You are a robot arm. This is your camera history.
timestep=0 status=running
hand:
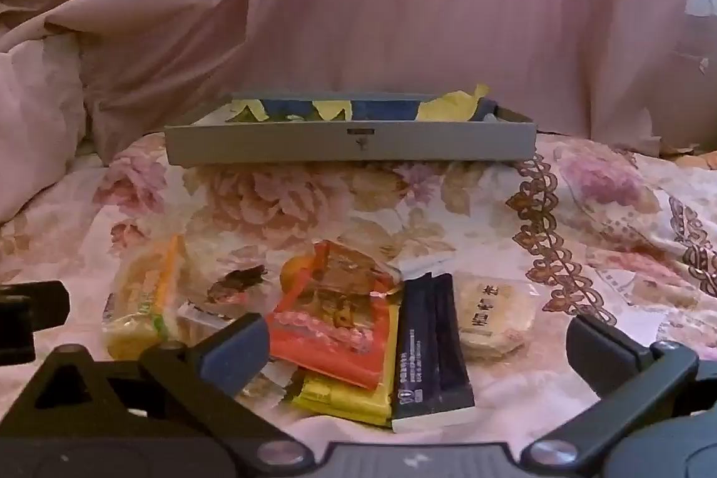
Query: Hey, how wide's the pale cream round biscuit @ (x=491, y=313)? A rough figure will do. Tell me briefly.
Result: 6 cm or so.
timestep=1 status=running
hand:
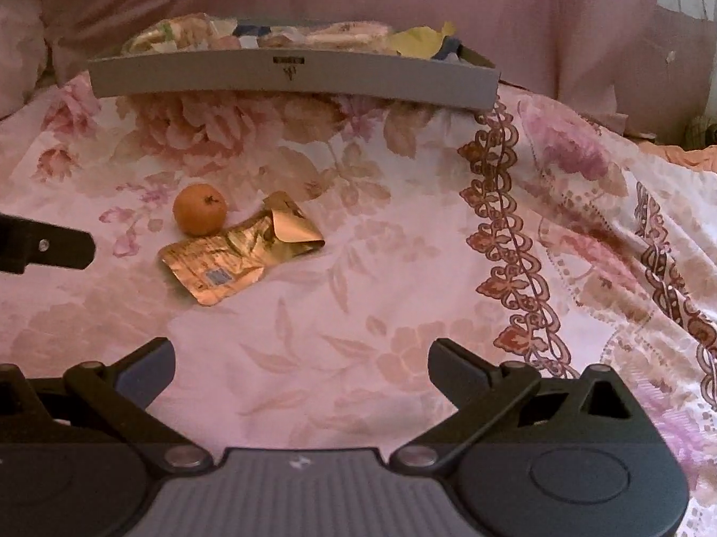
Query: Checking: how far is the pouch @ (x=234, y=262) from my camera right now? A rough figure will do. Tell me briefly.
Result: About 23 cm from the camera.
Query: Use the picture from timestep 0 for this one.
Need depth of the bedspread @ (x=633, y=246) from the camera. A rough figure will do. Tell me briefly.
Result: The bedspread @ (x=633, y=246) sits about 42 cm away.
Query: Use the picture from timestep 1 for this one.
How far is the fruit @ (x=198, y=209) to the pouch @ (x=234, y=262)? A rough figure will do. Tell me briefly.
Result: approx 4 cm
